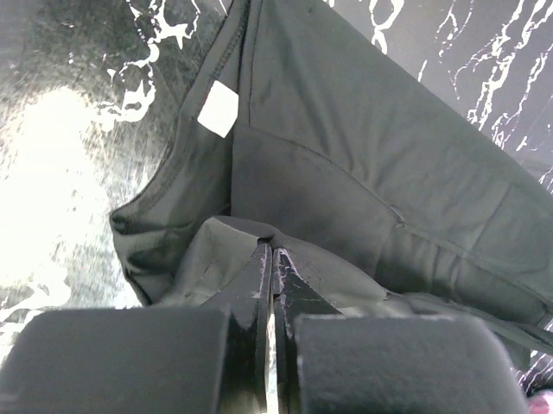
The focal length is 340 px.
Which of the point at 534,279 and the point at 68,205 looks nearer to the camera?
the point at 68,205

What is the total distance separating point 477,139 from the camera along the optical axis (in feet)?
1.069

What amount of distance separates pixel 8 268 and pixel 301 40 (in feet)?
0.854

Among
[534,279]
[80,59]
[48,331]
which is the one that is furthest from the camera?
[534,279]

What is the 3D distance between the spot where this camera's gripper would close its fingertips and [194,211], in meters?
0.128

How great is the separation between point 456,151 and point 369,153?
0.326 ft

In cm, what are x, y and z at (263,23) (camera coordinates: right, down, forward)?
(-1.0, -12.7, 22.7)

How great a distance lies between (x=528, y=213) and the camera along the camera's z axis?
39.4 centimetres

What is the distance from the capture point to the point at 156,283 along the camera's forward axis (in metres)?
0.265

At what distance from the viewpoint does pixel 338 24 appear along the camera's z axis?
0.243 meters

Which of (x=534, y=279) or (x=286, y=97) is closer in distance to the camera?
(x=286, y=97)

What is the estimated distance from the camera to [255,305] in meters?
0.080

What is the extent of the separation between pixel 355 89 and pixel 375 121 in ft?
0.110

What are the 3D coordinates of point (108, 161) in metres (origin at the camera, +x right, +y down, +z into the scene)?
(-0.115, -0.033, 0.227)

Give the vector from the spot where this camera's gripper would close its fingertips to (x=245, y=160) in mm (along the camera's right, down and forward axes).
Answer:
(-23, -57, 109)

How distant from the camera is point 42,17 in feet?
0.619

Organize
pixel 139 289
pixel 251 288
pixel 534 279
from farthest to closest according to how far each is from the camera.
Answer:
pixel 534 279
pixel 139 289
pixel 251 288

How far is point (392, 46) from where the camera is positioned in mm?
262

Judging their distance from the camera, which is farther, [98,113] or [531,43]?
[531,43]

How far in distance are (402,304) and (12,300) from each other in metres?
0.343

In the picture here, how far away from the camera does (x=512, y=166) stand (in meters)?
0.356

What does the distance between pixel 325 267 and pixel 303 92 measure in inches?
5.59

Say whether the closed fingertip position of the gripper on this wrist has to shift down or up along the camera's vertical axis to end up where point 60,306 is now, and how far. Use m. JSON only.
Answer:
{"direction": "down", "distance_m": 0.054}

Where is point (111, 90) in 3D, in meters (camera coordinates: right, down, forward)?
(-0.106, -0.076, 0.212)

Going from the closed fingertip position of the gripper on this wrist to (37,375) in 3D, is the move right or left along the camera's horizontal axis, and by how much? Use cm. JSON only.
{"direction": "left", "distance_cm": 1.9}

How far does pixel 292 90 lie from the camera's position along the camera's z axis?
9.84 inches

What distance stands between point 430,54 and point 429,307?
264 mm
